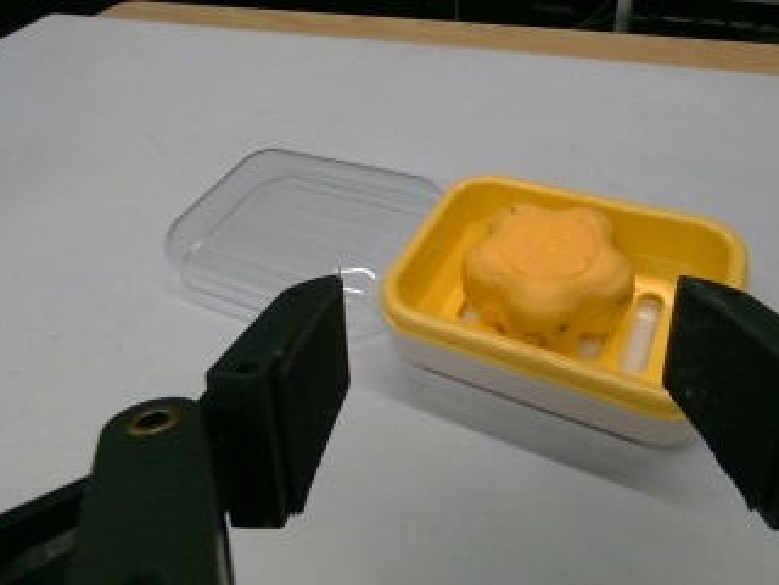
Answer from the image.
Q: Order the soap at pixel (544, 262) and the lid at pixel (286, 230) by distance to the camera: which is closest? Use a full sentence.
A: Of the two, the soap at pixel (544, 262) and the lid at pixel (286, 230), the one nearest the camera is the soap.
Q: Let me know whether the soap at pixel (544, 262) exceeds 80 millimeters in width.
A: no
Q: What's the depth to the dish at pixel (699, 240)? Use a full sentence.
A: The dish at pixel (699, 240) is at a depth of 21.5 centimeters.
